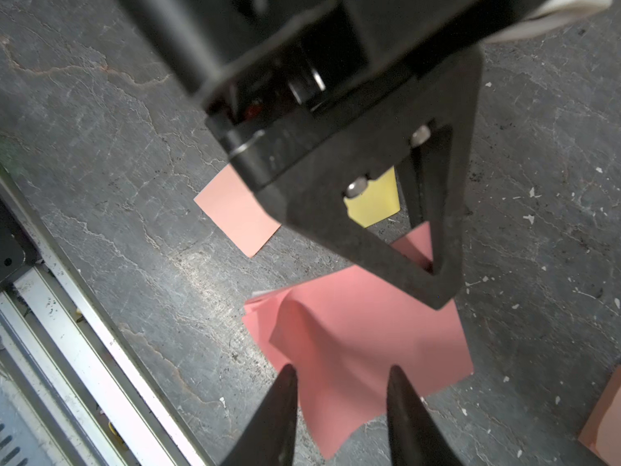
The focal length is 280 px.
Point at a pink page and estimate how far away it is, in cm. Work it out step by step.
Position in the image: (227, 202)
Edges: (210, 181), (267, 241)
Size in the image = sqrt((267 - 210)^2 + (241 - 181)^2) = 83 px
Physical size ≈ 7.3 cm
Distance from the camera = focal length * physical size / size in the image = 280 * 7.3 / 83 = 24.6 cm
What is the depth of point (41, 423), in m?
0.229
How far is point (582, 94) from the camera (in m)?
0.287
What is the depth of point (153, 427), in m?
0.235
